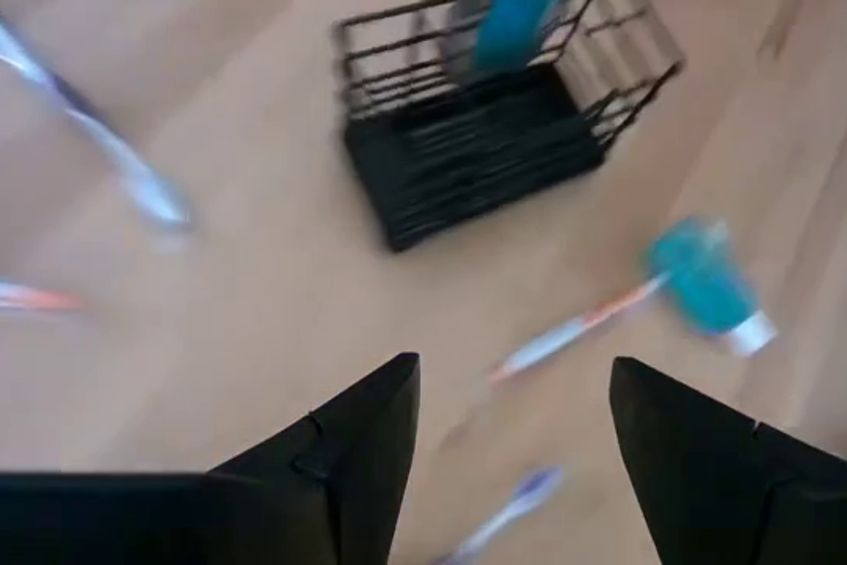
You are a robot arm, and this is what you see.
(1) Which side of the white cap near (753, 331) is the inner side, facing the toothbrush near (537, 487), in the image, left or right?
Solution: Left
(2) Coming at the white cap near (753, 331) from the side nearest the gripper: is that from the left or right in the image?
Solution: Left
